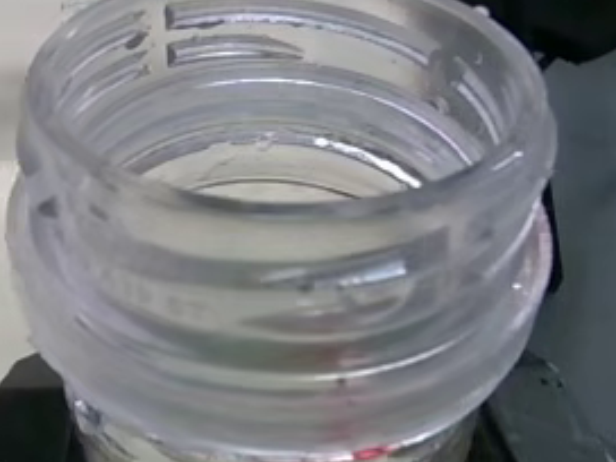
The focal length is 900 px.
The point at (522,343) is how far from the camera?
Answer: 66 mm
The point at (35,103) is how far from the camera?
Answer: 59 mm
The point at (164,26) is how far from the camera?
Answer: 69 mm
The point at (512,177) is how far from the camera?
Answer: 58 mm
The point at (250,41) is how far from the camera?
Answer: 71 mm
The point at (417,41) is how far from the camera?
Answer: 72 mm
